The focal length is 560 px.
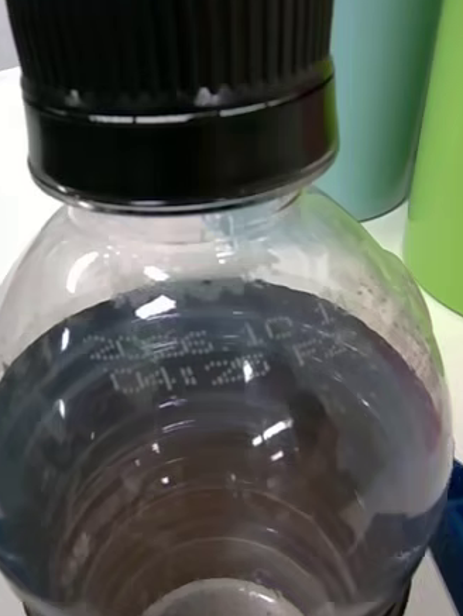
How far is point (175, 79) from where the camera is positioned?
0.072m

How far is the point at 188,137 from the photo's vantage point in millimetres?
77

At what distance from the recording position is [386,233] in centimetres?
36.1

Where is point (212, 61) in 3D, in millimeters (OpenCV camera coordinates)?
(-3, -33, 72)

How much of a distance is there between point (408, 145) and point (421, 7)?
0.281 ft

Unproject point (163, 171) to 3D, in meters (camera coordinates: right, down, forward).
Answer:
(-0.010, -0.020, 0.080)

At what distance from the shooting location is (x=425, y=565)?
0.619 feet

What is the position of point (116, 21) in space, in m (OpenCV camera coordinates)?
(-0.015, -0.037, 0.068)

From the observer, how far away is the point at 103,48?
0.071m

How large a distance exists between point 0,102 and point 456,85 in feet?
1.761

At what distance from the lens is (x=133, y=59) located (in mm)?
71

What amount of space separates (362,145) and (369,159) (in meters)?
0.012

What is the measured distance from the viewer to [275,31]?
74mm

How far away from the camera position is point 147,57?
0.071 m

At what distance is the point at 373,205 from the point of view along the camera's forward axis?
367 millimetres
